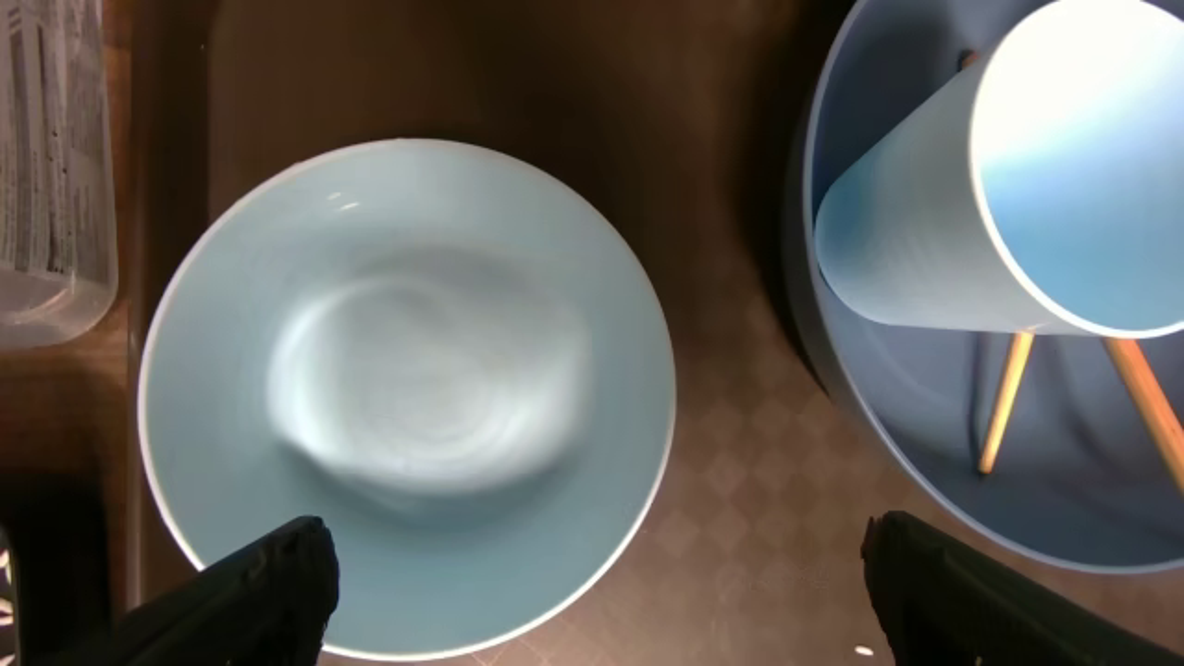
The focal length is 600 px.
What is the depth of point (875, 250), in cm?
16.4
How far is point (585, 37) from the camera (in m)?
0.201
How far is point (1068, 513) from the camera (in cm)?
20.0
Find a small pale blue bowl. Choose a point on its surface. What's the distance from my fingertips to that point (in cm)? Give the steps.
Where the fingertips would meet: at (590, 546), depth ≈ 9.5 cm
Small pale blue bowl: at (409, 387), depth ≈ 18.2 cm
Ahead = object depth − fingertip depth = 18.2 − 9.5 = 8.7 cm
Right of the fingertips ≈ -5.6 cm
Down from the fingertips ≈ -1.8 cm
Straight-line distance = √(ahead² + right² + down²) = √(8.7² + (-5.6)² + (-1.8)²) = 10.5 cm
